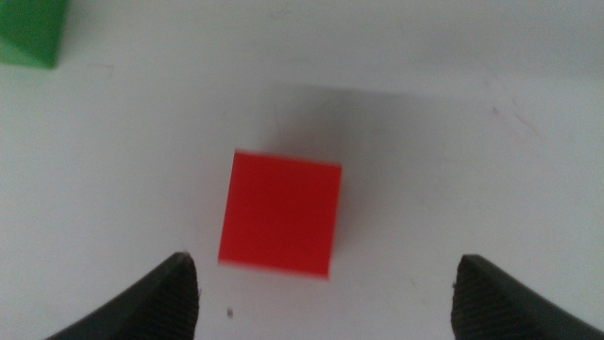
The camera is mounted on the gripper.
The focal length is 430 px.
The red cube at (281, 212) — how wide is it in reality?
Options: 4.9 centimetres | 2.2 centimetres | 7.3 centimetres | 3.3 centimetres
4.9 centimetres
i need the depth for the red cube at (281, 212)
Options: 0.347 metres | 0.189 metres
0.189 metres
